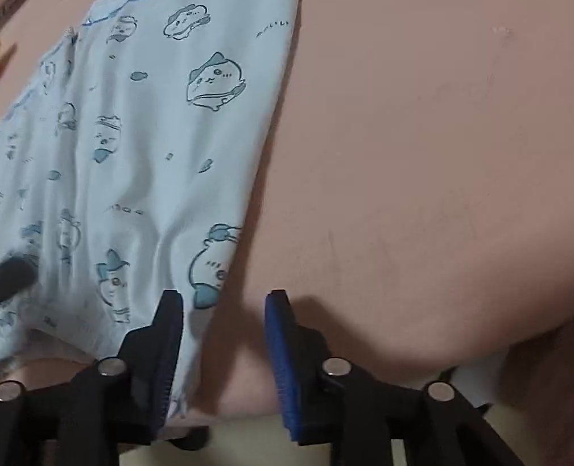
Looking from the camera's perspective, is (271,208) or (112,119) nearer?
(271,208)

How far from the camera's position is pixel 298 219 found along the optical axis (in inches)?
6.18

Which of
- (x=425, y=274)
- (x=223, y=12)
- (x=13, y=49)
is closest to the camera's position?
(x=425, y=274)

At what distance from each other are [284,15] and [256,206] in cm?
12.0

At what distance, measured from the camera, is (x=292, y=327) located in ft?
0.333

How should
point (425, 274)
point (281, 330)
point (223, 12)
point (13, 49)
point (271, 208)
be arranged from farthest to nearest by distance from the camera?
1. point (13, 49)
2. point (223, 12)
3. point (271, 208)
4. point (425, 274)
5. point (281, 330)

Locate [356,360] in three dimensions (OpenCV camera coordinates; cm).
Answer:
(2.9, 5.1, 13.4)

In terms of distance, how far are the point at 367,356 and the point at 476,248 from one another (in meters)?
0.060

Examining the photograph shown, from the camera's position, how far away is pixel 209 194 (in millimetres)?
169

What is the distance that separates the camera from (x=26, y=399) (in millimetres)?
58

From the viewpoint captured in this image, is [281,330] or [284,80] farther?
[284,80]

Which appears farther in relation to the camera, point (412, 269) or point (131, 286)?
point (131, 286)

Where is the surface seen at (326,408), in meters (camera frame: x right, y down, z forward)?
(0.011, 0.041, 0.074)

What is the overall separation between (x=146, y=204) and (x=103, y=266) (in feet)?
0.152

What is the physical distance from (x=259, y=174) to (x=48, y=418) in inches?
5.49

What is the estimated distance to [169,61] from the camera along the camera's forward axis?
20.8 centimetres

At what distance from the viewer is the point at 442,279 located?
12.8 cm

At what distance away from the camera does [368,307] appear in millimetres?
137

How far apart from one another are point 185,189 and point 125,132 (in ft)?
0.237

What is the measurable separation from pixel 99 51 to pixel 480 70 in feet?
0.991

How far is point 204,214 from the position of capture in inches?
6.59

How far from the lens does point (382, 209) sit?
0.472 feet

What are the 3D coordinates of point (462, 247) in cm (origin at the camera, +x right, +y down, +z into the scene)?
(7.1, 0.7, 12.8)
